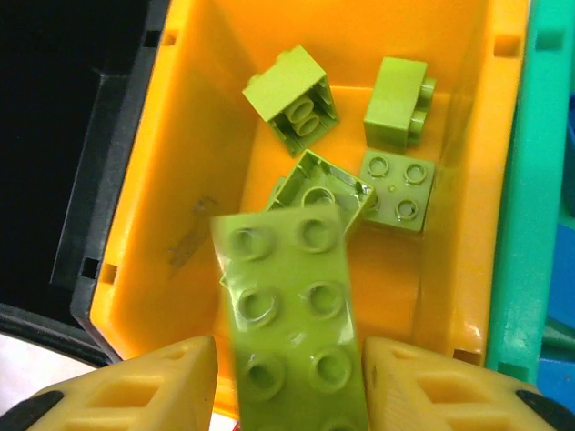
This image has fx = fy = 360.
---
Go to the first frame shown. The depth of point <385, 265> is 6.8 inches.
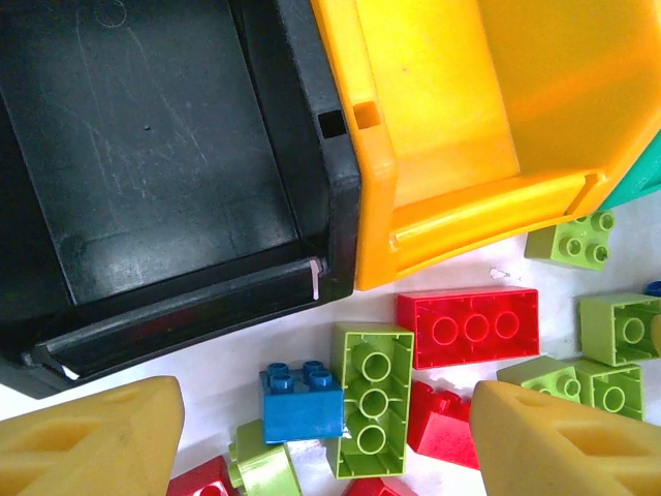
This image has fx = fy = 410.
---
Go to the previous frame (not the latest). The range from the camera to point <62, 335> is 6.6 inches.
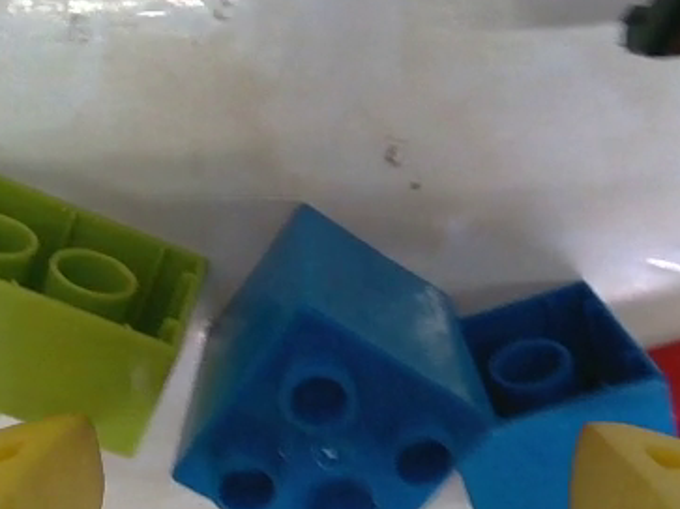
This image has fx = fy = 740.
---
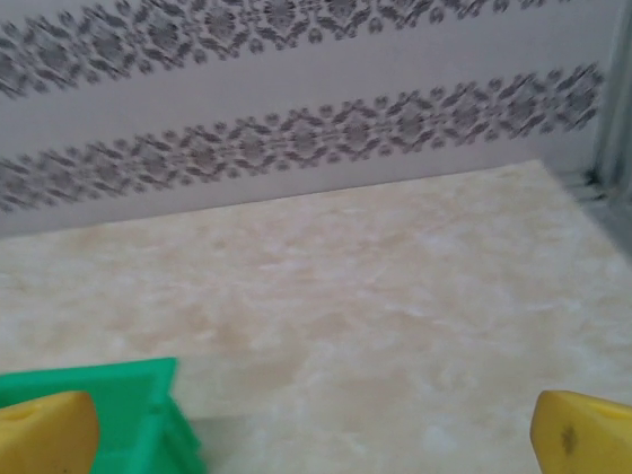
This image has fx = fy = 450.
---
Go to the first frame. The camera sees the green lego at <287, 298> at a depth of 3.1 inches.
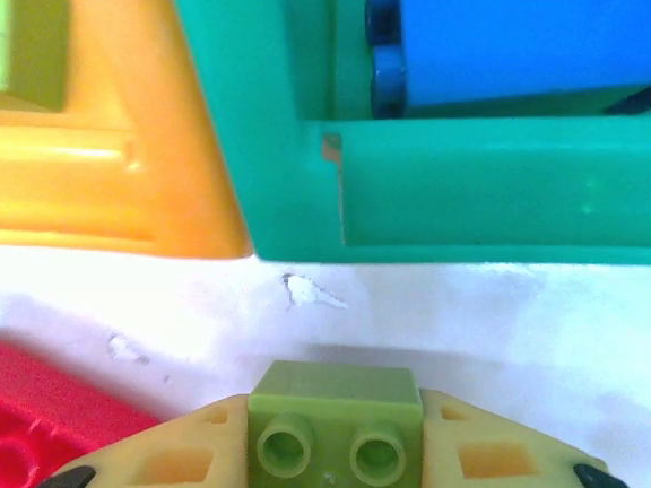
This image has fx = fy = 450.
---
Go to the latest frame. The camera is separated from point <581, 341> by 4.1 inches.
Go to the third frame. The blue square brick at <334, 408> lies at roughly 3.6 inches from the camera.
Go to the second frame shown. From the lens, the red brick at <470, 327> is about 7.5 inches away.
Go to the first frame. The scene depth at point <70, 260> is 8.9 inches.
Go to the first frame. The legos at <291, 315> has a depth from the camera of 3.1 inches.
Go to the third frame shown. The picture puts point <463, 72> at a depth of 4.6 inches.
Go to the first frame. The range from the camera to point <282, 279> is 3.2 inches.
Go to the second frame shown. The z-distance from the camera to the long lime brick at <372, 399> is 7.1 inches.
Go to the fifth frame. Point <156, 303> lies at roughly 4.5 inches from the camera.
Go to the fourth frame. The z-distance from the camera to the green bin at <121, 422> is 10.9 inches.
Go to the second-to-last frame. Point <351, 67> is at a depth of 18.0 inches.
